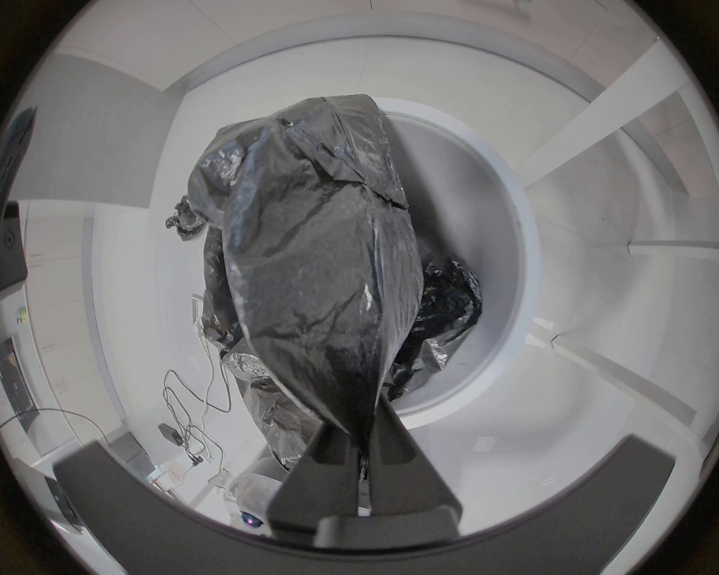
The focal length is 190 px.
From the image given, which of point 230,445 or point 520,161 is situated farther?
point 230,445

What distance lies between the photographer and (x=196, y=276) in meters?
0.451

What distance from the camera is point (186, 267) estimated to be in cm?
45.8

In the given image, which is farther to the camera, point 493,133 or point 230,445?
point 230,445

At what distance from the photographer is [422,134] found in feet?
0.398

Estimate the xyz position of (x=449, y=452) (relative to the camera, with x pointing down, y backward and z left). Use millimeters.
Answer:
(401, -364, -223)

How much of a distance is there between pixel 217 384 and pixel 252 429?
17.5 cm

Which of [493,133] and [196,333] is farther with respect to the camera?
[196,333]

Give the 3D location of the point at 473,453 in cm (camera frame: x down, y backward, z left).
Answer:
(41.3, -35.3, -28.6)

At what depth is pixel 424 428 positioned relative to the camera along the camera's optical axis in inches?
14.47

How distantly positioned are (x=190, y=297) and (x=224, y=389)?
0.954 ft

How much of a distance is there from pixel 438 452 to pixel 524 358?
11.91 inches

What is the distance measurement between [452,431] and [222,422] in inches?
27.68

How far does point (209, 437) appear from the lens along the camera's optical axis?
54.3cm

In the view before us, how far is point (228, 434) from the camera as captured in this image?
50.3cm

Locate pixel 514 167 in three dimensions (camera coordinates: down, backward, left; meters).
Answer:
(-0.230, -0.269, -0.293)

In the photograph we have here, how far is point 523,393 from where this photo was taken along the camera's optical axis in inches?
12.28

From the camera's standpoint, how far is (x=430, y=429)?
365 mm

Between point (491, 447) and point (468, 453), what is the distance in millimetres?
61

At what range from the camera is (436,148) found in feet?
0.407

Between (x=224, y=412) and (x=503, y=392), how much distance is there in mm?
777
